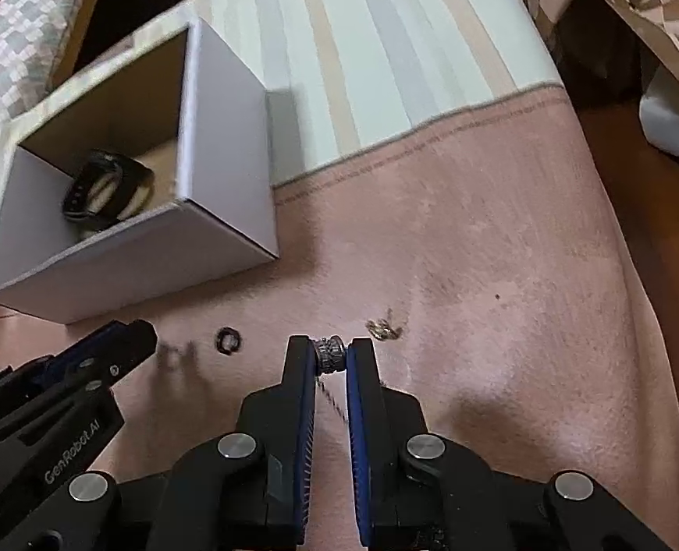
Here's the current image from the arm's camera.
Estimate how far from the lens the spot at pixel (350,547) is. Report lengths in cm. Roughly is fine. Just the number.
18
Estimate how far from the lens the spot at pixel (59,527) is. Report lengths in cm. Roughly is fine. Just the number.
5
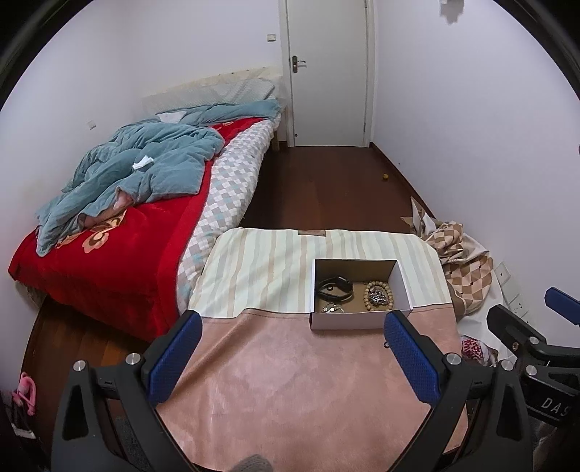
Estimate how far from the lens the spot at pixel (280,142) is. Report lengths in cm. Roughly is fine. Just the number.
228
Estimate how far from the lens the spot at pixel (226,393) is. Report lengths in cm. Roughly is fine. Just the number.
31
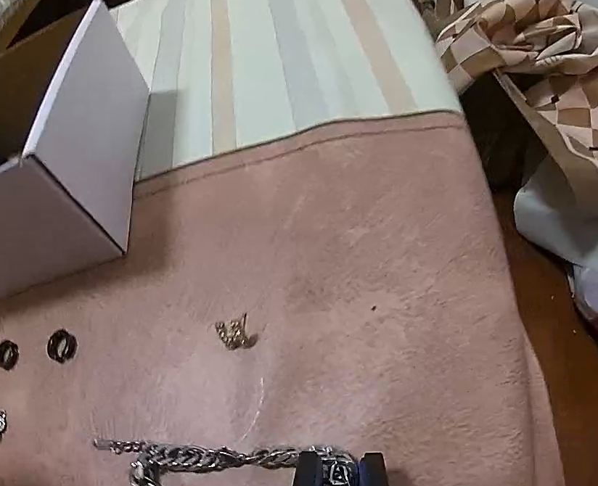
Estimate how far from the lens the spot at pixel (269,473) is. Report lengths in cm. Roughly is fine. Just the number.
13
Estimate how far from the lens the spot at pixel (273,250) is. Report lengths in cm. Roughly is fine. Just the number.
17
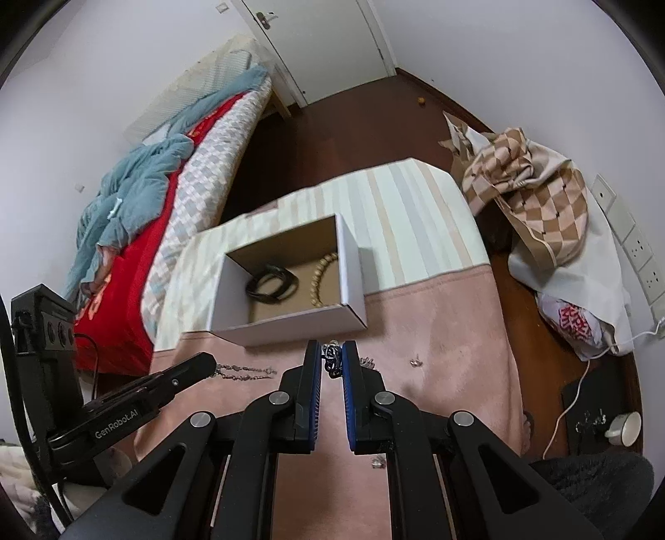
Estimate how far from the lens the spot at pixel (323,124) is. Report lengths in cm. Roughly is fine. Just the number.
154
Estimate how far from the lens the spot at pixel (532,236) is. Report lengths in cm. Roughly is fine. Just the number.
44
